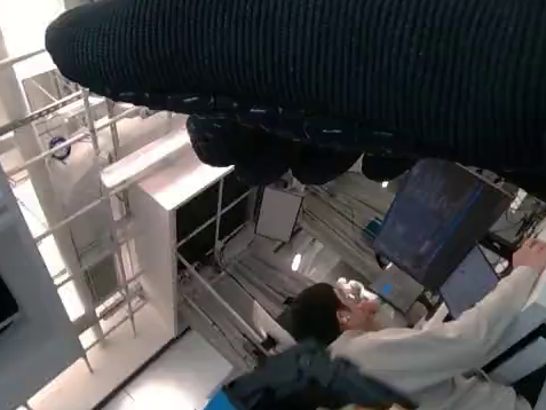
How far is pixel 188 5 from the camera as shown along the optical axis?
0.069 meters

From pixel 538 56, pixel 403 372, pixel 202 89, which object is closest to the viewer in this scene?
pixel 538 56

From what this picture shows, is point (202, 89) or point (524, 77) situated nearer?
point (524, 77)

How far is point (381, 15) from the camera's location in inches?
2.29

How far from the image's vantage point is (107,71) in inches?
3.05

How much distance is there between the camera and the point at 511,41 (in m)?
0.052

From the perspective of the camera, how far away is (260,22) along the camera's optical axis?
0.209 ft

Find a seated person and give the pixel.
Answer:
(401, 345)

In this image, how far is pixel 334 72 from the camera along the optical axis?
0.204 ft

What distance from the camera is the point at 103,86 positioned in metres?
0.080

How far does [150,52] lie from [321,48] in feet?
0.091

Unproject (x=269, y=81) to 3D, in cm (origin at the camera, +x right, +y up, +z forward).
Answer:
(-0.1, 1.7, 6.6)

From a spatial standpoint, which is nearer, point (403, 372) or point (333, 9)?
point (333, 9)

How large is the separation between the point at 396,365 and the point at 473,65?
945mm

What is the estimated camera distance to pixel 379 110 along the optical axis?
2.44 inches

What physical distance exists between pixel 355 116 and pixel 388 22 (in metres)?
0.012

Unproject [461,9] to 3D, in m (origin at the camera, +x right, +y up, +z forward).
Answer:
(0.022, 0.022, 0.054)
